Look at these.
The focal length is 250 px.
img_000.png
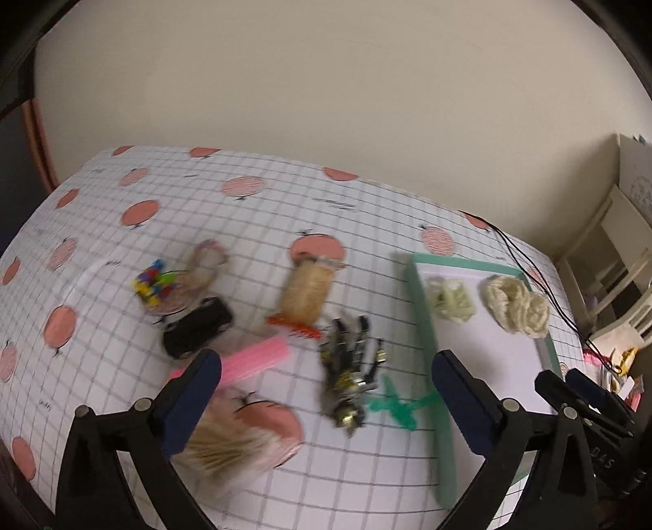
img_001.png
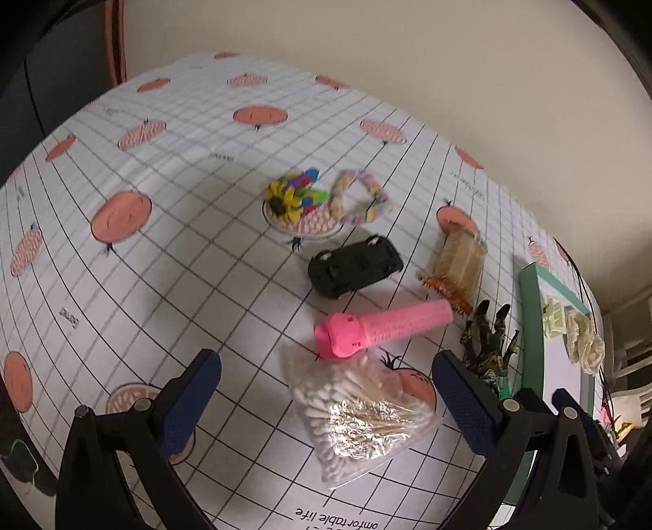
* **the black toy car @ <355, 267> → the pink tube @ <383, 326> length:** 1.8in
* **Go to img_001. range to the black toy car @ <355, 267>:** 6.9in
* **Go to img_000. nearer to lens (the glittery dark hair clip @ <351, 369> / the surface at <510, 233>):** The glittery dark hair clip @ <351, 369>
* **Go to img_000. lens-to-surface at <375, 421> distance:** 7.9in
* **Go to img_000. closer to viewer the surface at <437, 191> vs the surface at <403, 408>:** The surface at <403, 408>
